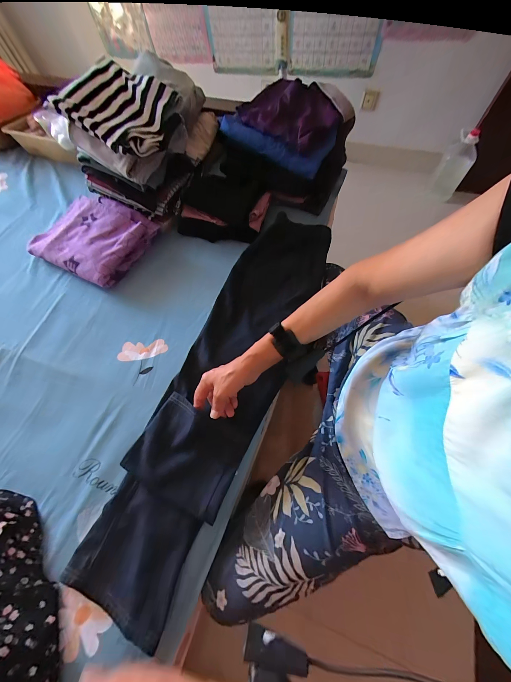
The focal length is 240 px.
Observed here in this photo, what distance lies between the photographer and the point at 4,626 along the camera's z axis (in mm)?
343

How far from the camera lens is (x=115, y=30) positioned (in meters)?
1.418

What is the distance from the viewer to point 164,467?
1.450ft

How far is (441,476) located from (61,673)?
564mm

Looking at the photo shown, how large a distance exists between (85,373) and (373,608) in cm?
111.0

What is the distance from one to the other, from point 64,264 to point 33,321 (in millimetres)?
163

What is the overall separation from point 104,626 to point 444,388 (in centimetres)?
57.4

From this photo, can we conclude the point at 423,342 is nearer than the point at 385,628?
Yes

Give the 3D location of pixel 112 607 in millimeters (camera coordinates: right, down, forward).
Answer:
(-216, 401, 368)

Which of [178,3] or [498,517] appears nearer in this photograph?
[498,517]

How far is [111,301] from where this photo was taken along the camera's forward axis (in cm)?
62.0

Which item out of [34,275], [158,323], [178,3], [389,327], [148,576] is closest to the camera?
[148,576]

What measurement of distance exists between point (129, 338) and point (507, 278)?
2.073 ft

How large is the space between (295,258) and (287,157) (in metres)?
0.269

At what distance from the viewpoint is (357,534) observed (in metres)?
0.383

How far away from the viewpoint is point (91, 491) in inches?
17.56

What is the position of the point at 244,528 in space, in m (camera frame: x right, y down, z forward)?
(-0.021, 0.345, 0.450)

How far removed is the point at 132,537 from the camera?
405 mm

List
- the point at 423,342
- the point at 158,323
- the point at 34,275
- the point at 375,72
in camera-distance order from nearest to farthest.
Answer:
the point at 423,342 → the point at 158,323 → the point at 34,275 → the point at 375,72

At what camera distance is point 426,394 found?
0.855 feet

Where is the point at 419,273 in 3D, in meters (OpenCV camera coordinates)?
(0.182, -0.075, 0.271)

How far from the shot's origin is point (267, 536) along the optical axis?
1.351 feet
